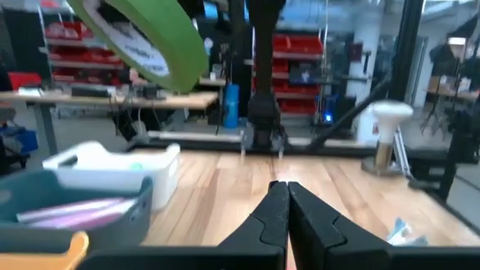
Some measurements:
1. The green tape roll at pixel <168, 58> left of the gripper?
yes
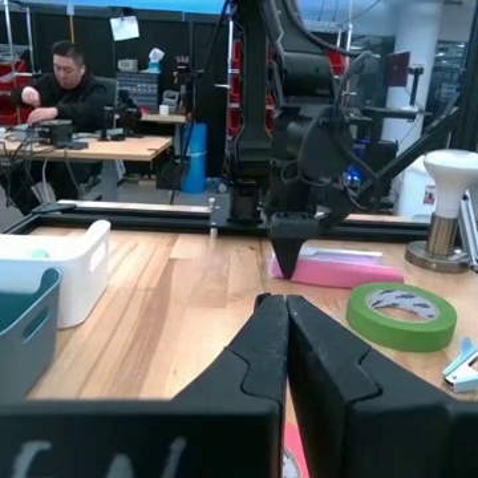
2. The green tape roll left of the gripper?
no
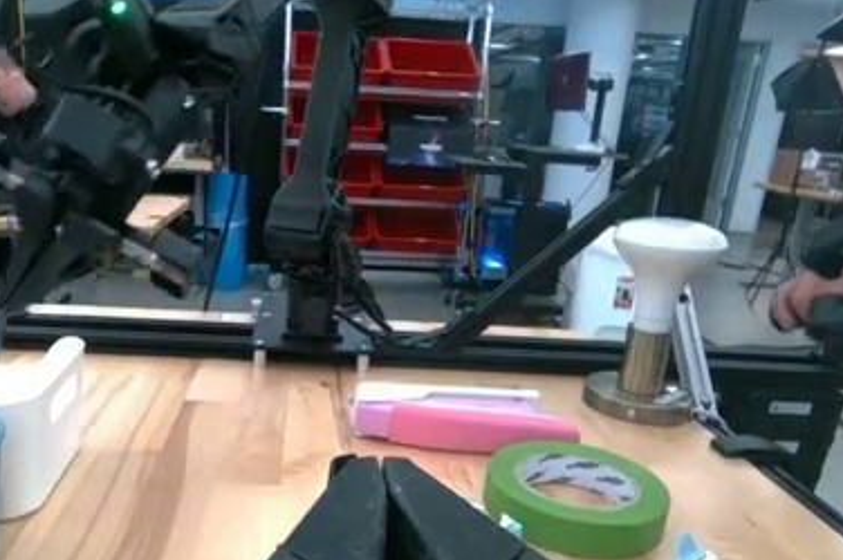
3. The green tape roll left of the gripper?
no
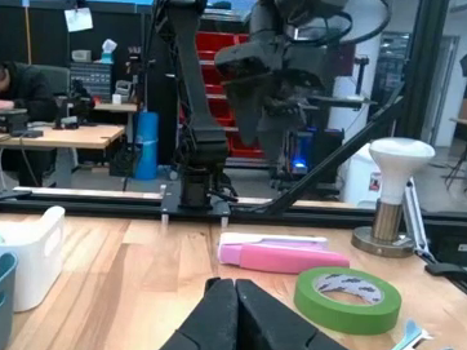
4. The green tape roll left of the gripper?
no
